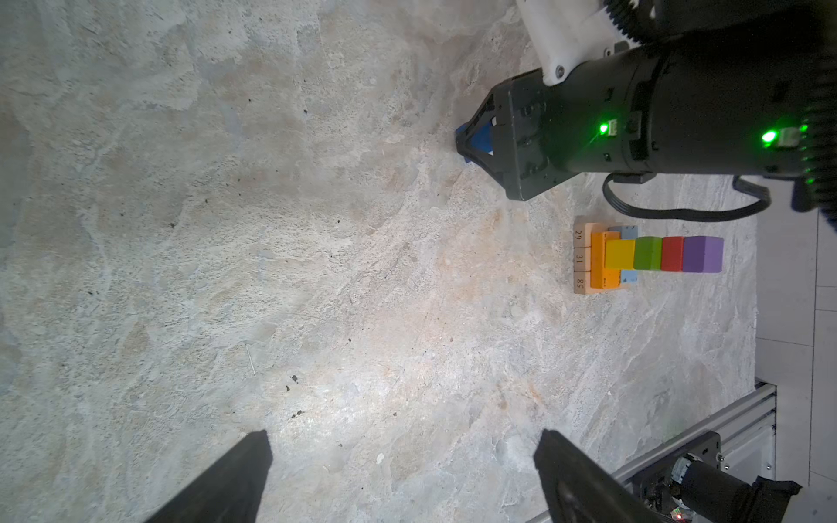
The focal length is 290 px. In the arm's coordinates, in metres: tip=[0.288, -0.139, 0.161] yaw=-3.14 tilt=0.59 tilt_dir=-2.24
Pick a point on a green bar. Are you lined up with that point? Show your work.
Green bar: pixel (649, 244)
Where the gripper would land: (327, 343)
Offset right in the image ~ 0.305 m
Offset up in the image ~ 0.082 m
Image right, in the arm's axes = (cos(yaw), sin(yaw)) = (cos(-3.14), sin(-3.14)) = (-1.000, -0.002)
Image up, in the arm's axes = (-sin(yaw), cos(yaw)) = (0.002, -1.000)
Move = offset right * image right + offset up * image up = 0.305 * (-1.000, -0.002) + 0.082 * (0.002, -1.000) = (-0.305, -0.083) m
New position = tip + move = (0.288, -0.139) + (-0.305, -0.083) = (-0.017, -0.222) m
Distance to move = sqrt((-0.305)**2 + (-0.083)**2) = 0.316 m
Lined up (within 0.02 m)? 0.316 >= 0.02, so no
